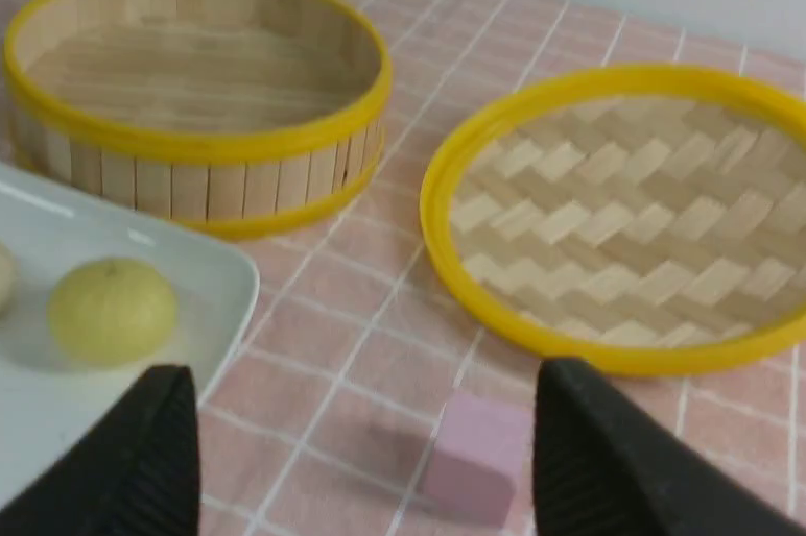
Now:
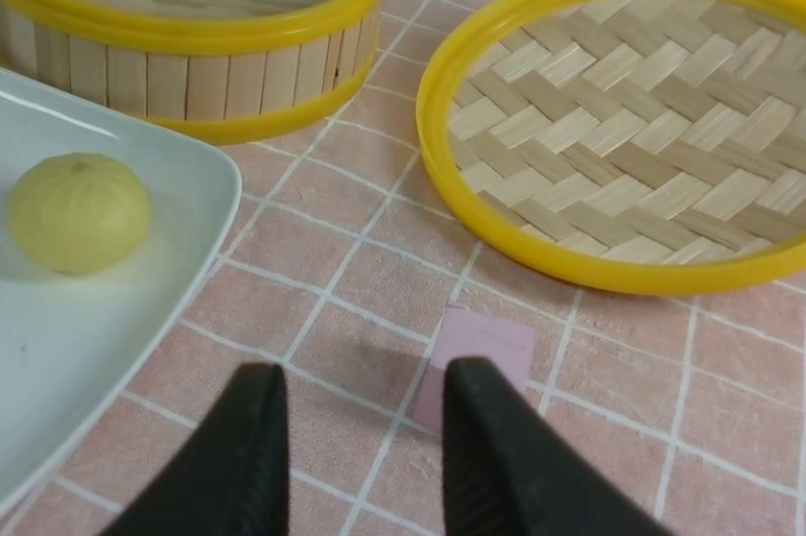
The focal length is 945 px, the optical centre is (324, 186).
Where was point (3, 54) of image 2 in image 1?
[41, 165]
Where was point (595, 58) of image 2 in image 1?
[586, 155]
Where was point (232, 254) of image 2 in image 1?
[251, 344]
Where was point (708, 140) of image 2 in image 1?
[693, 230]
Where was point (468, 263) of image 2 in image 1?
[471, 347]
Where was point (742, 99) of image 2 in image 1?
[724, 192]
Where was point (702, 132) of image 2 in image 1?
[687, 223]
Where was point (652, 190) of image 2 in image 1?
[641, 277]
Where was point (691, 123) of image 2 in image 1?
[677, 214]
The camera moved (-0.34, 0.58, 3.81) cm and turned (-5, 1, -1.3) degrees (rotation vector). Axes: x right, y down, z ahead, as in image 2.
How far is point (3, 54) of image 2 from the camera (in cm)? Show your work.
In image 1: (41, 165)
Lens distortion: small
Without the rotation = (41, 165) rotated by (5, -1, 1.3) degrees = (23, 75)
Disparity in y = 75 - 54 = 21 px
Pixels from centre = 75 - 186 = -111 px
Depth = (focal length × move down - pixels from centre × move ahead) / disparity = (945 × 0.58 - (-111) × 3.81) / 21 = (548.1 - (-422.91)) / 21 = 971.01 / 21 = 46.2 cm
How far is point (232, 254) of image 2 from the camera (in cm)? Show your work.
In image 1: (251, 344)
Lens distortion: small
Without the rotation = (251, 344) rotated by (5, -1, 1.3) degrees = (233, 259)
Disparity in y = 259 - 254 = 5 px, too small to triangulate
Depth by eye ≈ 41.2 cm
